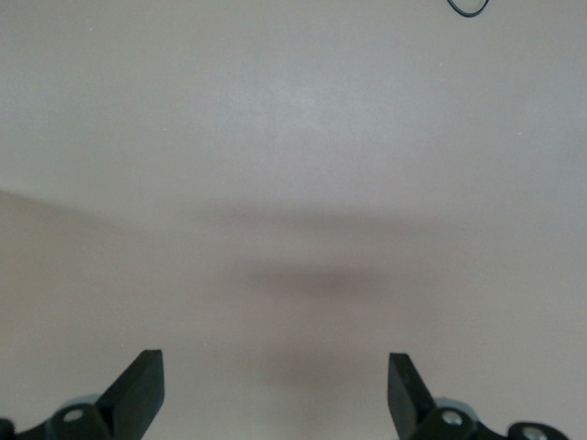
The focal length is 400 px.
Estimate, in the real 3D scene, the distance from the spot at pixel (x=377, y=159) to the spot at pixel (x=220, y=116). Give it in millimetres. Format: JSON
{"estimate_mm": 227}
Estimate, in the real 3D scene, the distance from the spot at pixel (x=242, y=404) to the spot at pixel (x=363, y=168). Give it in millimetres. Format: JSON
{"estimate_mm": 410}
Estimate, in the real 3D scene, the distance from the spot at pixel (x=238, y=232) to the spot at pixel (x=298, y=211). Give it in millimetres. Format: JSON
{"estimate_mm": 94}
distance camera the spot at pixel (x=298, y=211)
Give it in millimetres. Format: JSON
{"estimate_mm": 571}
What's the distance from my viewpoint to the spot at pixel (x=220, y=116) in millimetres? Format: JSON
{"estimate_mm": 549}
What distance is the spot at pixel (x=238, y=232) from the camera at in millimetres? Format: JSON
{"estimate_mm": 579}
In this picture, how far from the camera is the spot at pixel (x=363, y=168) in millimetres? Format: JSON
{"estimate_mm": 556}
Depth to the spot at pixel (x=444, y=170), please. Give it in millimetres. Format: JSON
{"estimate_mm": 552}
